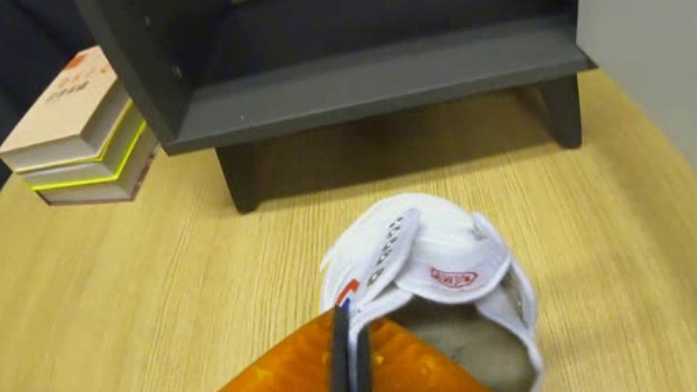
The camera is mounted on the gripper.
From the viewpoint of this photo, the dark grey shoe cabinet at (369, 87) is 304 mm away.
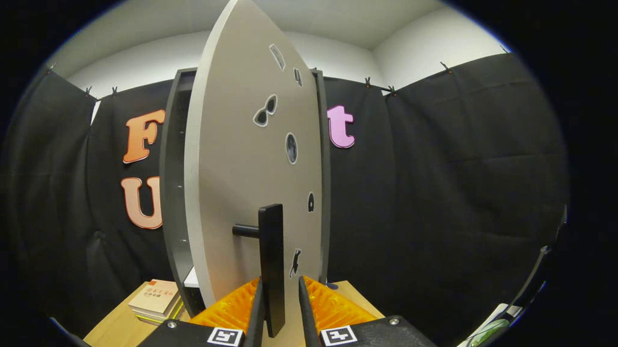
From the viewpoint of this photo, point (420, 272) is 880 mm away.
